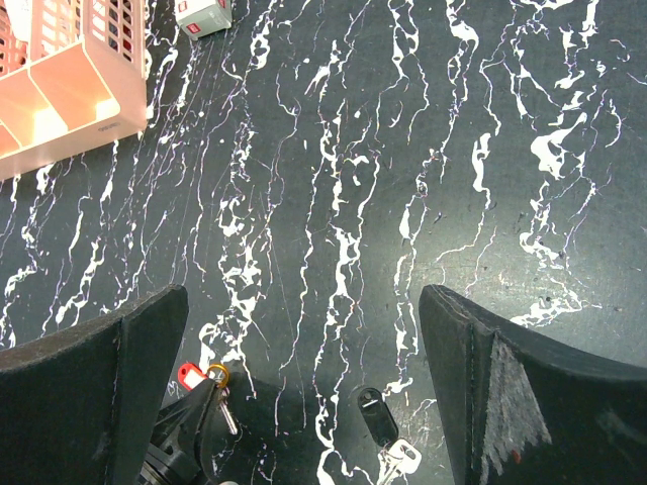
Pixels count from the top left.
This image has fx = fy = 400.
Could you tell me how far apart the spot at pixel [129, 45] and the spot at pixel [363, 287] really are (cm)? Approx. 41.7 cm
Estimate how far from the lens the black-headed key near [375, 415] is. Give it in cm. Approx. 33.4 cm
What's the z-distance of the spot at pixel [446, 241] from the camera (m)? Approx. 0.340 m
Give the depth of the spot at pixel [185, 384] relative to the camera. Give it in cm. Approx. 38.6 cm
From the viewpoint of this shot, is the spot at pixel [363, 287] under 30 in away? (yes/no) Yes
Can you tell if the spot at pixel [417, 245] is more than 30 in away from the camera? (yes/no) No
